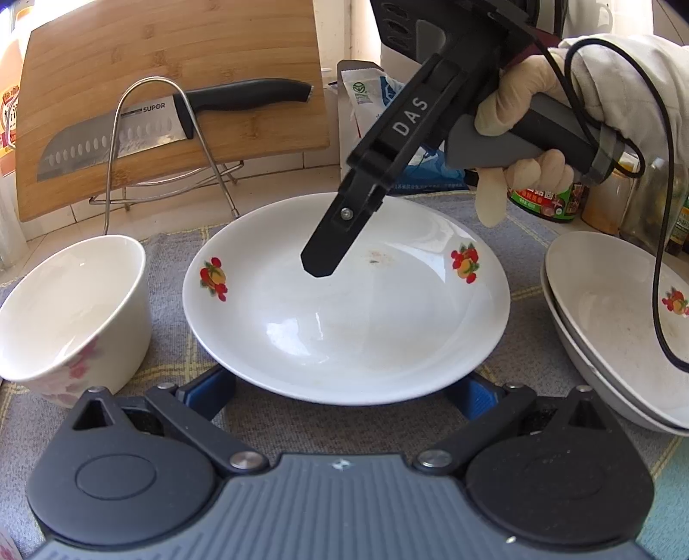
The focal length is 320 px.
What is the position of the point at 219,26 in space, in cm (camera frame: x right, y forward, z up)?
(-12.3, 22.7, 26.8)

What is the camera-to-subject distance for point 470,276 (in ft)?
0.572

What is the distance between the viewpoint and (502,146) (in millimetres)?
158

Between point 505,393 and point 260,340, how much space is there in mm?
116

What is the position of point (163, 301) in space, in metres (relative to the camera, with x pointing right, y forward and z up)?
(-0.122, 0.197, -0.009)

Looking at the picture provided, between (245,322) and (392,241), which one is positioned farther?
(392,241)

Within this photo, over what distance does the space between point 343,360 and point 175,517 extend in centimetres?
11.8

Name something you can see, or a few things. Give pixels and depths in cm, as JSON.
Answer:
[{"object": "fruit-print plate", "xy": [345, 302], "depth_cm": 18.5}]

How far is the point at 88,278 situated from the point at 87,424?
13.9 cm

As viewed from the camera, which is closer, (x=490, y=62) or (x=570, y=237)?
(x=490, y=62)

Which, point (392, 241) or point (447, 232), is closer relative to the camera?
point (447, 232)

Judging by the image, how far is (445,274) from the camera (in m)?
0.190

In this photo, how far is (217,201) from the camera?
0.322 m

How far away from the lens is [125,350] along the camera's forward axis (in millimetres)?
125

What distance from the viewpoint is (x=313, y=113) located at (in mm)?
281

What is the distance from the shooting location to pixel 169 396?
0.274ft

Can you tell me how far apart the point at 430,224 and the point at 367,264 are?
51mm

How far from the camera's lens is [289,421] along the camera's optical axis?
0.135 m
